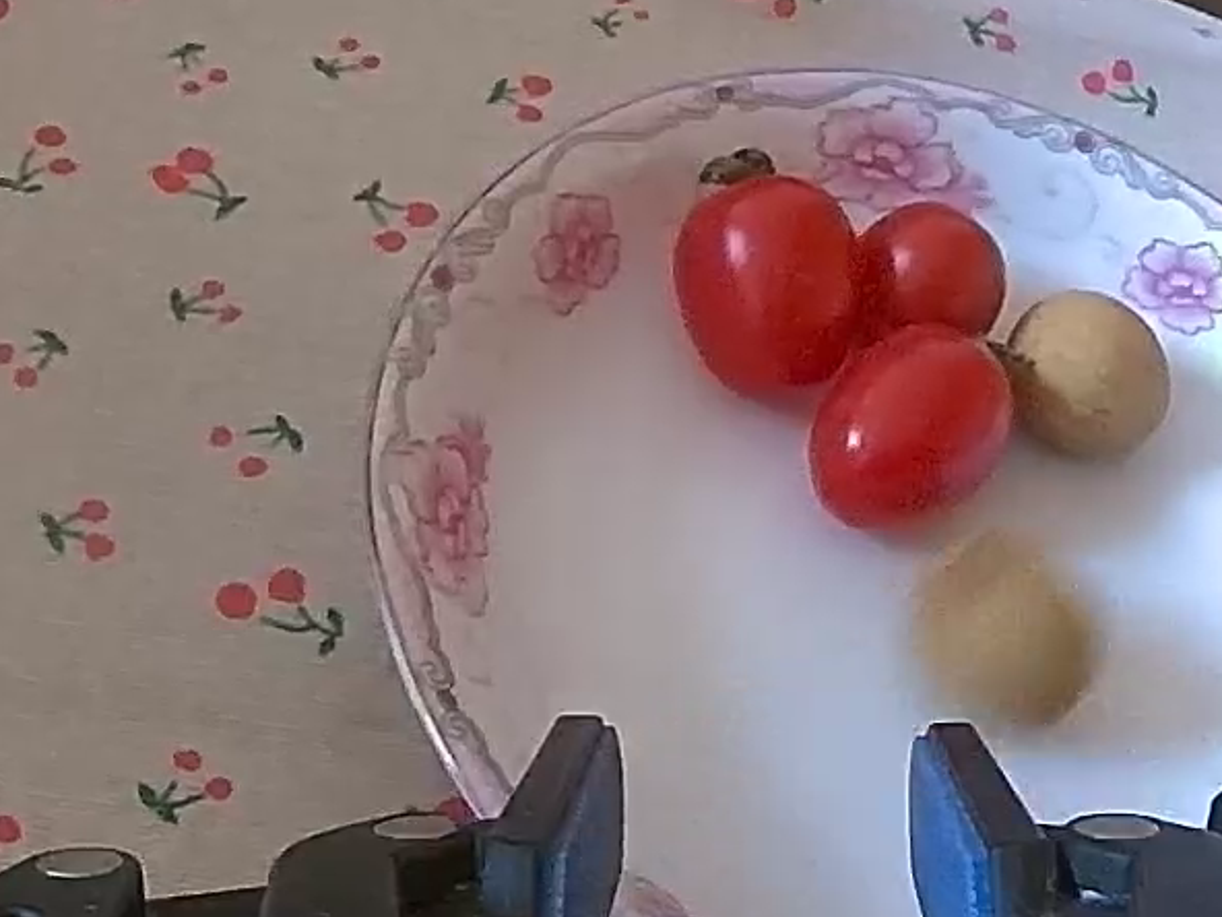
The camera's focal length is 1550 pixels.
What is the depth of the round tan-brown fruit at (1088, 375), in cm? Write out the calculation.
Real size: about 2.8 cm
Edge pixels: (1068, 292), (1108, 457)
Size in the image = sqrt((1108 - 1068)^2 + (457 - 292)^2) = 170 px
Depth = focal length * real size / size in the image = 1550 * 2.8 / 170 = 25.5 cm
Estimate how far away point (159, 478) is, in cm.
22.0
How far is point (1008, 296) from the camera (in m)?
0.279
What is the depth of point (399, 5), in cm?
29.9
